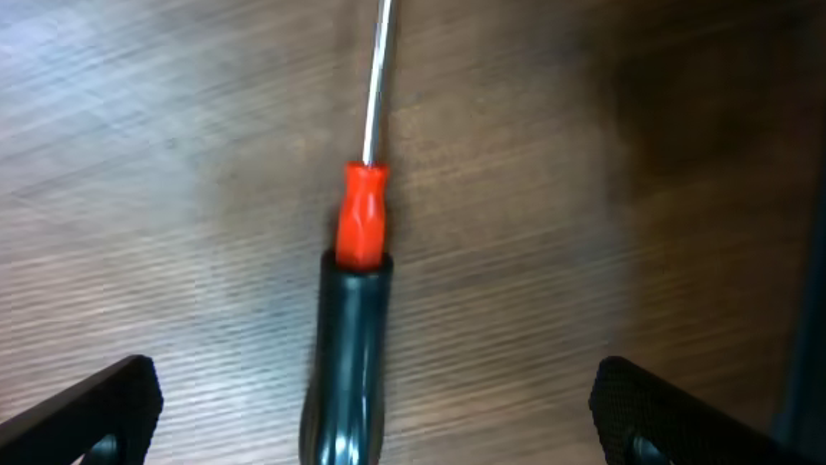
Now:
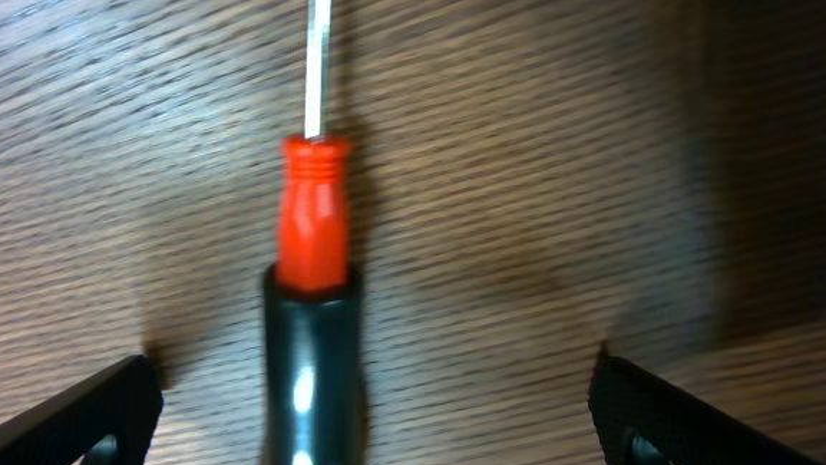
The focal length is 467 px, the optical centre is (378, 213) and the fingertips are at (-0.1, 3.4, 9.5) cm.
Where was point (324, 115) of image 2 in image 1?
[373, 146]
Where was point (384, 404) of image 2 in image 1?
[397, 361]
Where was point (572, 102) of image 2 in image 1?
[533, 144]
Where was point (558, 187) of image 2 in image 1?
[523, 199]
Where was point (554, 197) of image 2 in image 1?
[520, 206]
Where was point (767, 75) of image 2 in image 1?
[654, 129]
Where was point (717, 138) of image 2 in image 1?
[624, 168]
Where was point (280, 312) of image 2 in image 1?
[335, 282]
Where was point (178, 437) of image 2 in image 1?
[232, 391]
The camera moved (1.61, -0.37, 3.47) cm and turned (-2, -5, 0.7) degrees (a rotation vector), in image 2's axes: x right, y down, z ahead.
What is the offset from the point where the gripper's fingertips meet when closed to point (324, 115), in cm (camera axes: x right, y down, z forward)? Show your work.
In image 1: (373, 146)
Lens distortion: small
With the camera's turn undone = (373, 146) rotated by (2, 5, -0.7) degrees = (413, 129)
Disparity in x = 413 − 324 = 89 px
Pixels from centre = 413 − 378 = 35 px
Depth = (focal length × move right − pixels from centre × move ahead) / disparity = (467 × 1.61 − 35 × 3.47) / 89 = (751.87 − 121.45) / 89 = 630.42 / 89 = 7.1 cm
Right of the camera = (x − centre x) × depth / focal length = (324 − 378) × 7.1 / 467 = -0.8 cm
Down from the camera = (y − centre y) × depth / focal length = (115 − 213) × 7.1 / 467 = -1.5 cm
Offset = (right, down, depth) − fingertips = (-0.8, -1.5, 7.1) − (-0.1, 3.4, 9.5) = (-0.7, -4.9, -2.4) cm
If I closed now, would that point be between the fingertips? no
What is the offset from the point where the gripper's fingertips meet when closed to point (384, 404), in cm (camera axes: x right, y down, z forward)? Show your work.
In image 1: (397, 361)
Lens distortion: small
With the camera's turn undone = (397, 361) rotated by (2, 5, -0.7) degrees = (439, 344)
Disparity in y = 344 − 404 = -60 px
Pixels from centre = 344 − 213 = 131 px
Depth = (focal length × move down − pixels from centre × move ahead) / disparity = (467 × (-0.37) − 131 × 3.47) / (-60) = (-172.79 − 454.57) / (-60) = -627.36 / (-60) = 10.5 cm
Right of the camera = (x − centre x) × depth / focal length = (384 − 378) × 10.5 / 467 = 0.1 cm
Down from the camera = (y − centre y) × depth / focal length = (404 − 213) × 10.5 / 467 = 4.3 cm
Offset = (right, down, depth) − fingertips = (0.1, 4.3, 10.5) − (-0.1, 3.4, 9.5) = (0.2, 0.9, 1.0) cm
If I closed now, would that point be between the fingertips? maybe
